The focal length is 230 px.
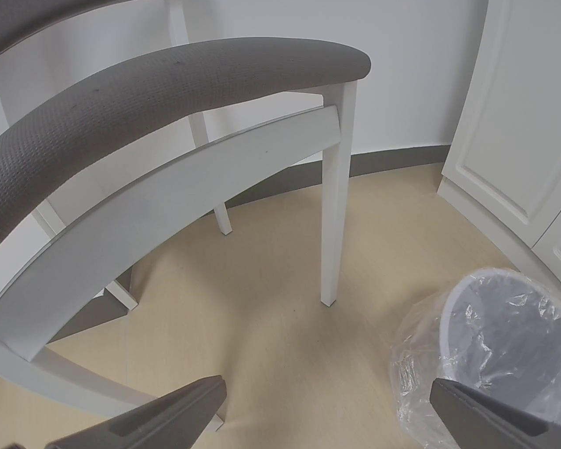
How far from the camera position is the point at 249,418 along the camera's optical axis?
308 mm

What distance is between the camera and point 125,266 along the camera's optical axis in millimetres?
122

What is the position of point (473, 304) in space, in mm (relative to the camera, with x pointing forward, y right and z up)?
(206, 240, -91)

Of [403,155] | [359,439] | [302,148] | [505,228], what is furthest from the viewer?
[403,155]

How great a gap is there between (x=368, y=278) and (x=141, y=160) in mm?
676

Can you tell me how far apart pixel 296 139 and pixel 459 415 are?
0.686 ft

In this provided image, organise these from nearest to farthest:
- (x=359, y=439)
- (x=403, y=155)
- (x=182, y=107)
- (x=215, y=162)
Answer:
(x=182, y=107), (x=215, y=162), (x=359, y=439), (x=403, y=155)

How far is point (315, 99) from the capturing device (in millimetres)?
647

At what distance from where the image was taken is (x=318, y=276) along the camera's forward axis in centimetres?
52.5

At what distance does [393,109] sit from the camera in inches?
28.33

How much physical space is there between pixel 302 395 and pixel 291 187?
0.646 meters

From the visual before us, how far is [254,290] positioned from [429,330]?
0.398m

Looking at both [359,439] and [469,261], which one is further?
[469,261]

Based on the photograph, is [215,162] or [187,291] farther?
[187,291]

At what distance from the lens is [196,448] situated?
0.897 ft

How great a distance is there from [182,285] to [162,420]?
0.560 m

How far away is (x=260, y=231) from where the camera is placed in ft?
2.196

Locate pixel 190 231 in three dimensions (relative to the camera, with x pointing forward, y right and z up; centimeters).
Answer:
(71.4, -28.3, -1.7)

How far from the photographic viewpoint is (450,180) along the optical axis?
2.149ft

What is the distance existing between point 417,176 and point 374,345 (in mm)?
756

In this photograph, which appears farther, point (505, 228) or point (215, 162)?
point (505, 228)

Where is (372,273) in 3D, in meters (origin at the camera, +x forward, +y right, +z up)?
(0.510, 0.221, -0.116)

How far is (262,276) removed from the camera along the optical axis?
21.49 inches
